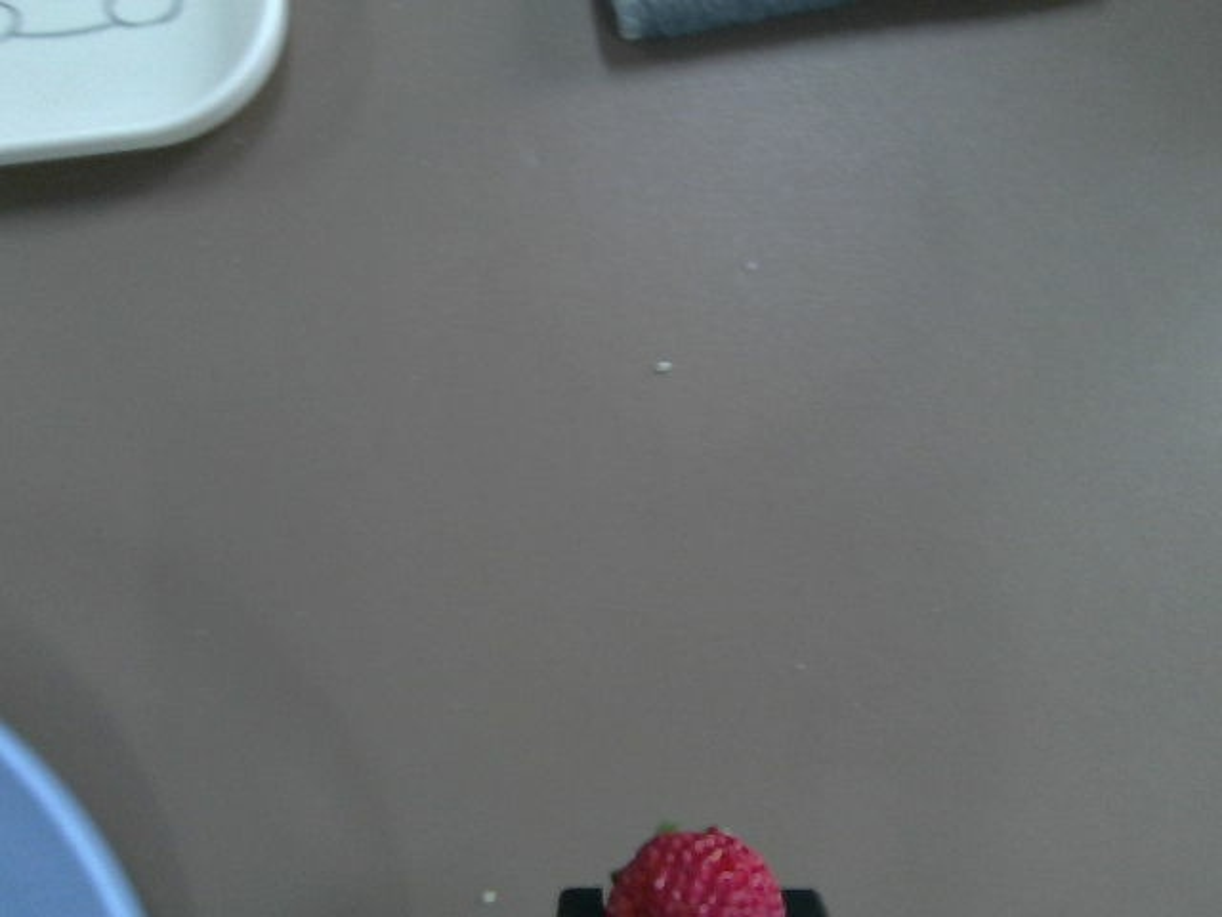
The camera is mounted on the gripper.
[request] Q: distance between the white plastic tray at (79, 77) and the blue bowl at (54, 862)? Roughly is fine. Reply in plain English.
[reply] Best guess: 18 cm.
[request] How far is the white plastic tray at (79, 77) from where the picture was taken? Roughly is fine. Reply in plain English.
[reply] About 22 cm from the camera.
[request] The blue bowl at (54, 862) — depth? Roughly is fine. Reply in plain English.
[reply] Its depth is about 17 cm.
